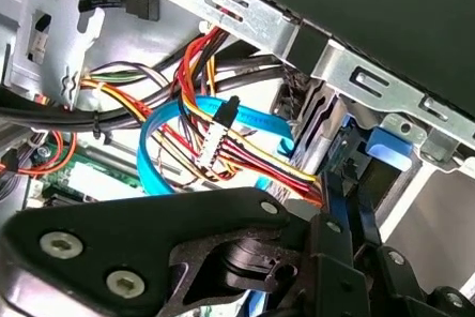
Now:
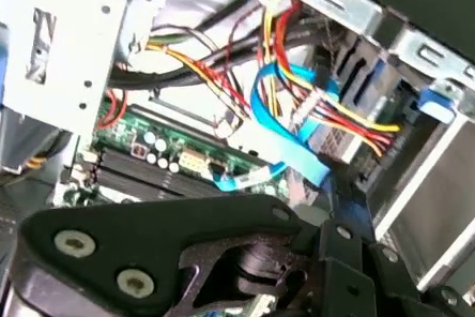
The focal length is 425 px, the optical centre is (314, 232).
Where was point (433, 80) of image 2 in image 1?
[384, 117]
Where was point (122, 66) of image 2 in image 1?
[55, 105]
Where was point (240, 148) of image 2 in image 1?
hidden
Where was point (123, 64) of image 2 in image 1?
[56, 102]
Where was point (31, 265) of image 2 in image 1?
on the gripper
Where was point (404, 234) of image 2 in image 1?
hidden
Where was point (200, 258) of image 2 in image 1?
on the gripper
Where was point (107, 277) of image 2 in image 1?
on the gripper
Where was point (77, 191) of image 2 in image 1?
hidden
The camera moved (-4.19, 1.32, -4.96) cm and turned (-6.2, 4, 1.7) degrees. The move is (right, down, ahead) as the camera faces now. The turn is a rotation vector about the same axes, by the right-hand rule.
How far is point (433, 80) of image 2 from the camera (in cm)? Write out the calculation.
Match in image 1: (384, 117)
Lens distortion: small
Corrected for the turn = (384, 117) rotated by (6.2, -4, -1.7) degrees = (352, 66)
Shift in x = 352 - 433 = -81 px
Pixels from centre = 352 - 314 = 38 px
Depth = (focal length × move right - pixels from centre × move ahead) / shift = (425 × (-4.19) - 38 × (-4.96)) / (-81) = (-1780.75 - (-188.48)) / (-81) = -1592.27 / (-81) = 19.7 cm
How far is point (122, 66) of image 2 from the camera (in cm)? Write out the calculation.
Match in image 1: (55, 105)
Lens distortion: small
Corrected for the turn = (55, 105) rotated by (6.2, -4, -1.7) degrees = (-4, 54)
Shift in x = -4 - 122 = -126 px
Pixels from centre = -4 - 314 = -318 px
Depth = (focal length × move right - pixels from centre × move ahead) / shift = (425 × (-4.19) - (-318) × (-4.96)) / (-126) = (-1780.75 - 1577.28) / (-126) = -3358.03 / (-126) = 26.7 cm
